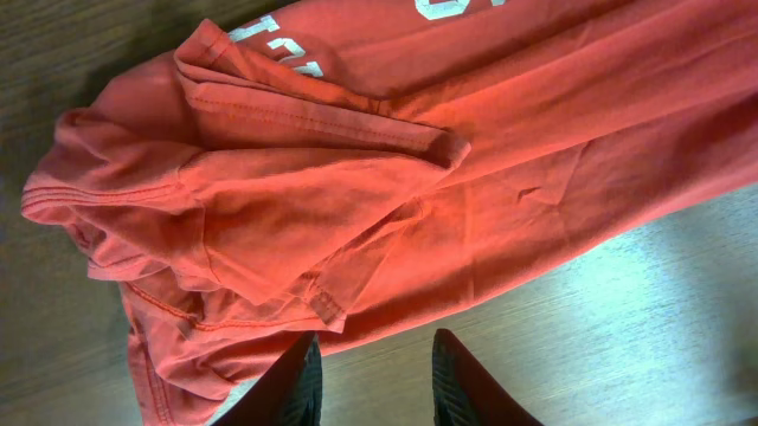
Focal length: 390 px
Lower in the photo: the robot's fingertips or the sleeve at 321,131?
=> the robot's fingertips
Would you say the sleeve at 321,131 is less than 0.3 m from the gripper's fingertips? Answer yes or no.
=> yes
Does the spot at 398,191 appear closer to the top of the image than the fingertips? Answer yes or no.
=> yes
